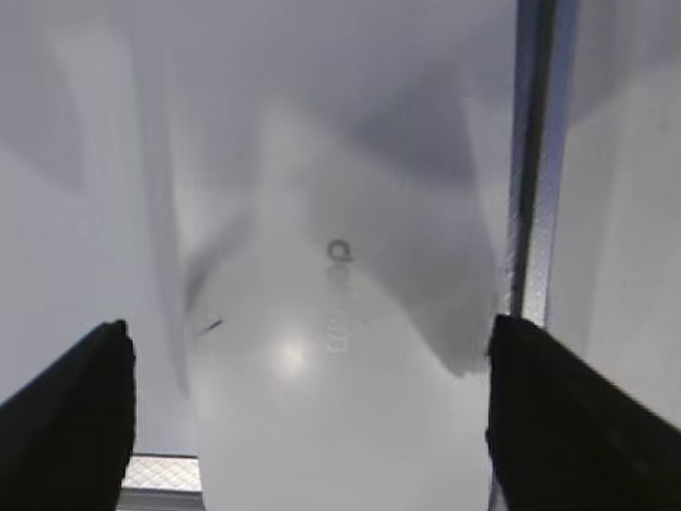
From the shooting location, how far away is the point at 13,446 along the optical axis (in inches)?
3.15

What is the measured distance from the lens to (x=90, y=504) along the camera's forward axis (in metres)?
0.101

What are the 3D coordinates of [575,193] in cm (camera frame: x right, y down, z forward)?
(5.7, -1.5, 16.8)

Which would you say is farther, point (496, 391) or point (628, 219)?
point (628, 219)

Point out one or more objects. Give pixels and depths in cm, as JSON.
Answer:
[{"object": "eraser", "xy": [339, 218], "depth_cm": 13.3}]

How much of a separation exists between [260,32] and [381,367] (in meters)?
0.071

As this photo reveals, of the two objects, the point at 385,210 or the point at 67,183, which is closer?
the point at 385,210

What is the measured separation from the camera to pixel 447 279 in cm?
13.7

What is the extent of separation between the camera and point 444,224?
13.3 centimetres

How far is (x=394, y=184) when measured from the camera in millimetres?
131

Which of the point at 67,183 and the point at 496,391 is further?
the point at 67,183

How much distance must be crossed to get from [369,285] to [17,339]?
102mm

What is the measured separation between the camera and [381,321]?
14.0 cm

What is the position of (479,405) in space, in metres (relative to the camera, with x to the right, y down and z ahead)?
(0.029, 0.031, 0.145)

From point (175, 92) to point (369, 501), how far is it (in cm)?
9.7

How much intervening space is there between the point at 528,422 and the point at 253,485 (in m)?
0.075

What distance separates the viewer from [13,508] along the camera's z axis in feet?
0.249

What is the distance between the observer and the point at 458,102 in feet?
0.417
